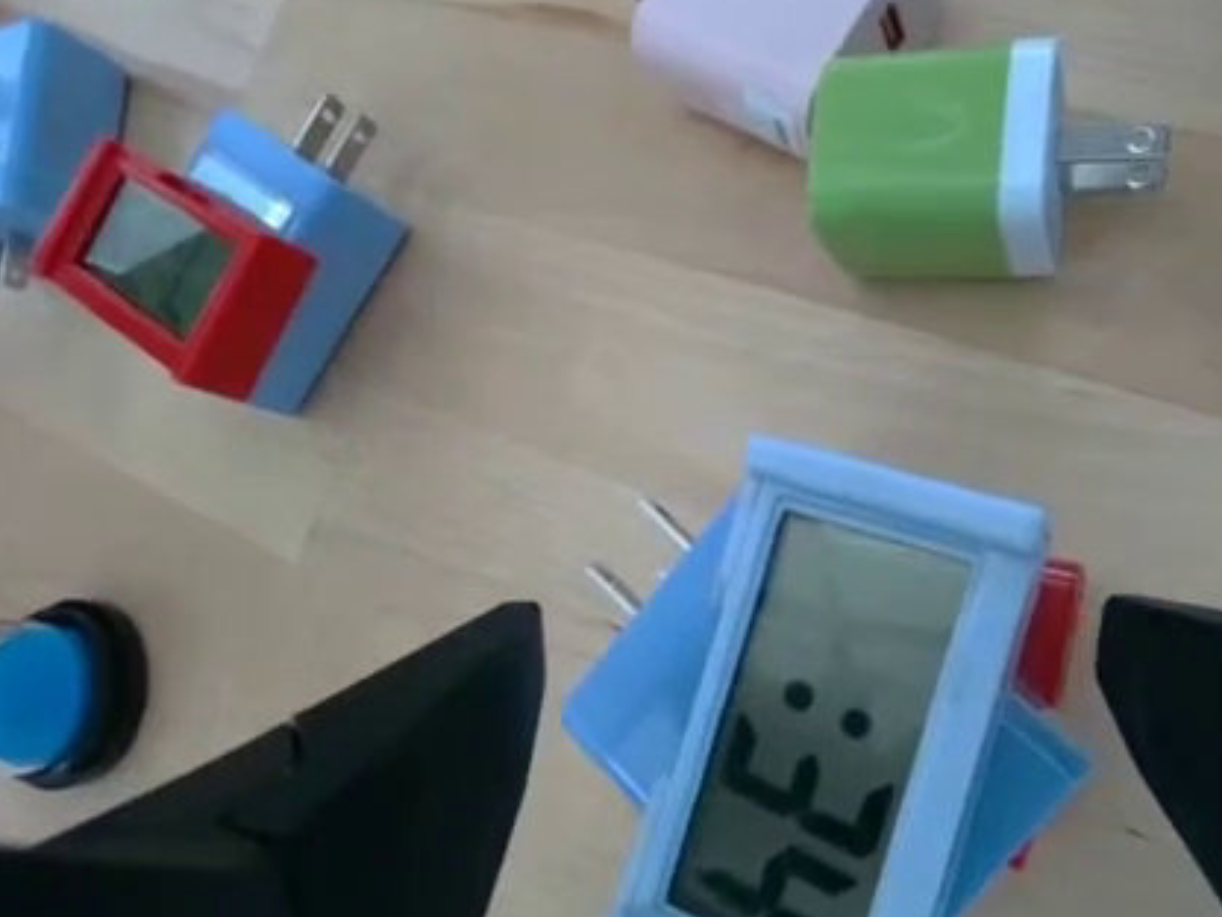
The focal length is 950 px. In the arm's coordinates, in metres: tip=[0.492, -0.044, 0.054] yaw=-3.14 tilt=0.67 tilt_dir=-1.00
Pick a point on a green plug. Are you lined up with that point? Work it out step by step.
Green plug: at (941, 157)
Where the gripper would land if lowered vertically: (838, 645)
Gap right in the image ≈ 0.008 m
Gap up in the image ≈ 0.076 m
Image right, in the arm's axes = (cos(yaw), sin(yaw)) = (cos(-3.14), sin(-3.14)) = (-1.000, -0.002)
Image up, in the arm's axes = (-sin(yaw), cos(yaw)) = (0.002, -1.000)
Move = gap right * image right + gap up * image up = 0.008 * (-1.000, -0.002) + 0.076 * (0.002, -1.000) = (-0.008, -0.076) m
Goal = tip + move = (0.492, -0.044) + (-0.008, -0.076) = (0.484, -0.120) m
Length of the move = sqrt((-0.008)^2 + (-0.076)^2) = 0.076 m
Lined up (within 0.02 m)? 0.076 >= 0.02, so no
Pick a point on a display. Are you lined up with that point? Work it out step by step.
Display: at (838, 727)
Where the gripper would land if lowered vertically: (838, 645)
Gap right in the image ≈ 0.001 m
Gap up in the image ≈ -0.009 m
Image right, in the arm's axes = (cos(yaw), sin(yaw)) = (cos(-3.14), sin(-3.14)) = (-1.000, -0.002)
Image up, in the arm's axes = (-sin(yaw), cos(yaw)) = (0.002, -1.000)
Move = gap right * image right + gap up * image up = 0.001 * (-1.000, -0.002) + (-0.009) * (0.002, -1.000) = (-0.001, 0.009) m
Goal = tip + move = (0.492, -0.044) + (-0.001, 0.009) = (0.491, -0.035) m
Length of the move = sqrt((-0.001)^2 + 0.009^2) = 0.009 m
Lined up (within 0.02 m)? 0.009 < 0.02, so yes
